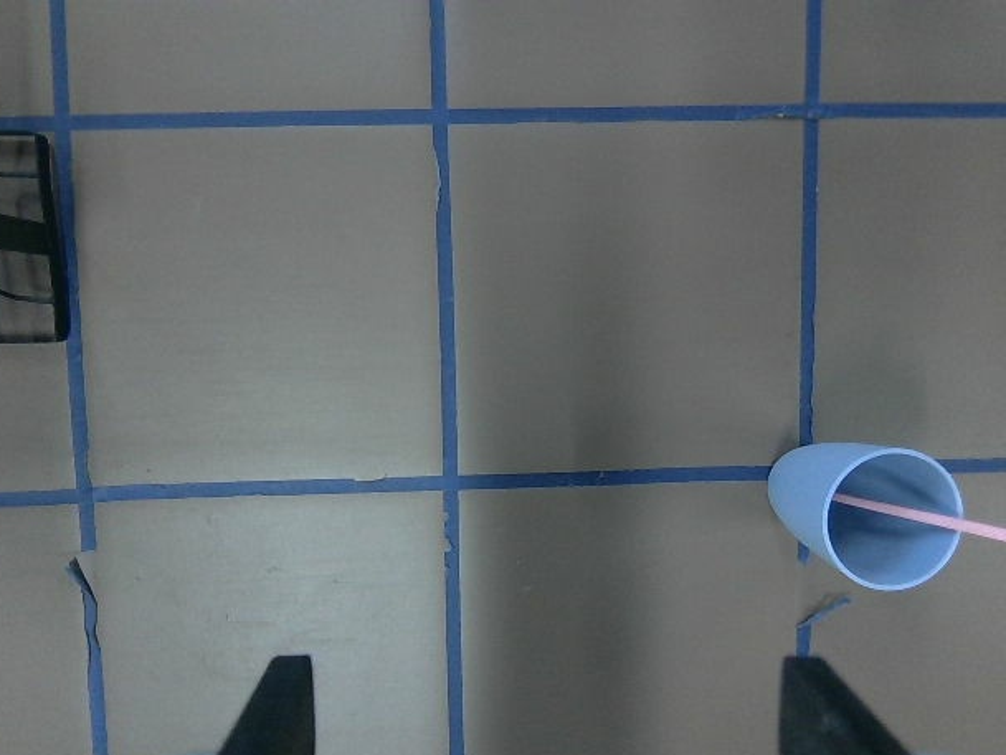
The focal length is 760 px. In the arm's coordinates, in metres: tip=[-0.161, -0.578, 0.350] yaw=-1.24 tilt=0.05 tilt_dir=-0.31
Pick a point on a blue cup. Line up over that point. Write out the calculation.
Blue cup: pixel (882, 552)
Going straight down, the gripper lands at: (485, 450)
Gap right in the image ≈ 0.237 m
Gap up in the image ≈ -0.058 m
Image right, in the arm's axes = (cos(yaw), sin(yaw)) = (cos(-1.24), sin(-1.24)) = (0.325, -0.946)
Image up, in the arm's axes = (-sin(yaw), cos(yaw)) = (0.946, 0.325)
Move = gap right * image right + gap up * image up = 0.237 * (0.325, -0.946) + (-0.058) * (0.946, 0.325) = (0.022, -0.243) m
New position = tip + move = (-0.161, -0.578) + (0.022, -0.243) = (-0.139, -0.821) m
Length of the move = sqrt(0.022^2 + (-0.243)^2) = 0.244 m
Already lined up (within 0.02 m)? 0.244 >= 0.02, so no
